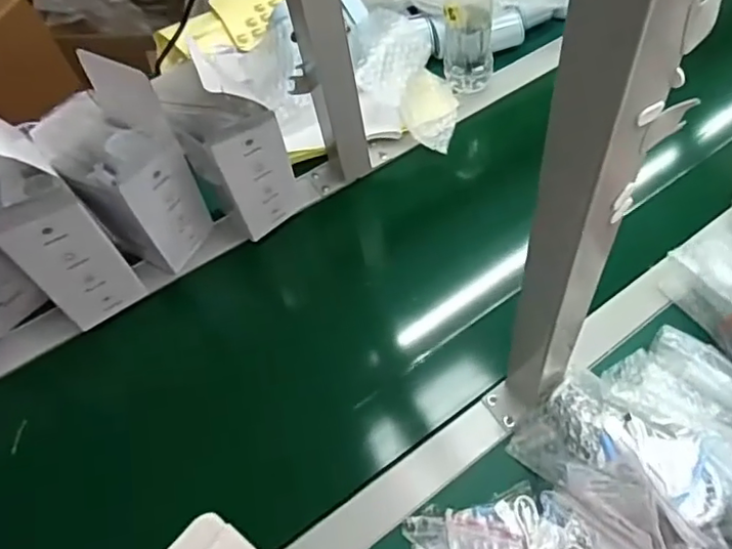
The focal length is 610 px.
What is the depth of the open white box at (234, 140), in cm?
62.7
